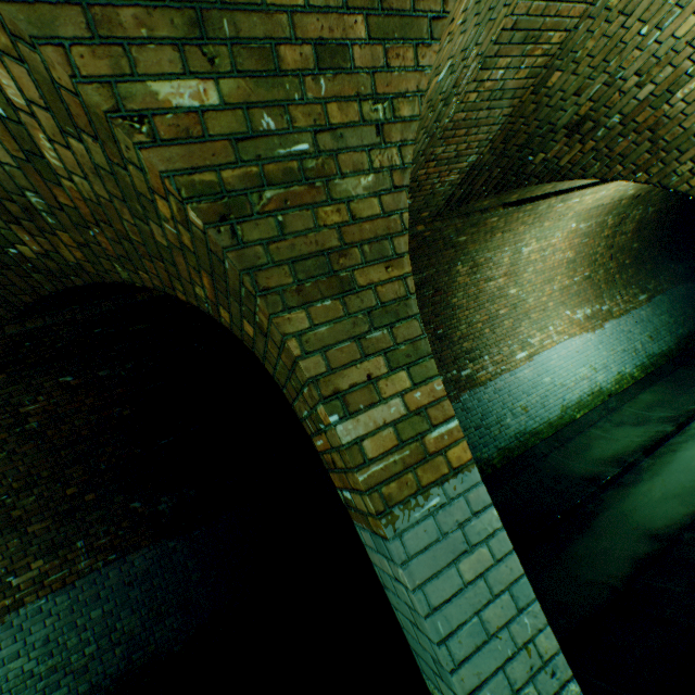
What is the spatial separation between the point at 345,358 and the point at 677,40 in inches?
166

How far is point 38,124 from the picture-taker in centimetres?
129

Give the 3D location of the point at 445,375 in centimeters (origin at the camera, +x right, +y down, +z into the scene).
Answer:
(207, 58, 732)

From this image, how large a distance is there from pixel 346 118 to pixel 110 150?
89cm

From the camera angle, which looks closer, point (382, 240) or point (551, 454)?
point (382, 240)

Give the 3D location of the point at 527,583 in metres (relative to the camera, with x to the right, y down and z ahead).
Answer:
(0.70, 0.92, 1.35)

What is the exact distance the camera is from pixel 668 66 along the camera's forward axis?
3.14m

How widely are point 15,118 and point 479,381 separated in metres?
7.62

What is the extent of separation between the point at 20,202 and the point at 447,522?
8.52ft

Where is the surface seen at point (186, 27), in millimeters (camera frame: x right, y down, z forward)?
(-516, -1024, 1112)

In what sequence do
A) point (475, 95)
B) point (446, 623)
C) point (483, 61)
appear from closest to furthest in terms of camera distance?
point (446, 623)
point (483, 61)
point (475, 95)

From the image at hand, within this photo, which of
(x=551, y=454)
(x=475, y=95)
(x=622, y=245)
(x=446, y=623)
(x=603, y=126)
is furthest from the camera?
(x=622, y=245)

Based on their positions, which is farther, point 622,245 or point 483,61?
point 622,245

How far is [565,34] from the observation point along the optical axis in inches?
113

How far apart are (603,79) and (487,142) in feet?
3.53

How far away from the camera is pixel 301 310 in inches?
53.5

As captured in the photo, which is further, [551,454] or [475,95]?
[551,454]

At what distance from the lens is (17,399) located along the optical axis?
13.8 feet

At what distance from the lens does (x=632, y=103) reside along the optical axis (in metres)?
3.46

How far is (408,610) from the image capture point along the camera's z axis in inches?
53.5

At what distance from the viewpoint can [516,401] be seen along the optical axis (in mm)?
7641

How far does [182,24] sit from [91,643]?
6705 millimetres

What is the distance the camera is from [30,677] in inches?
172
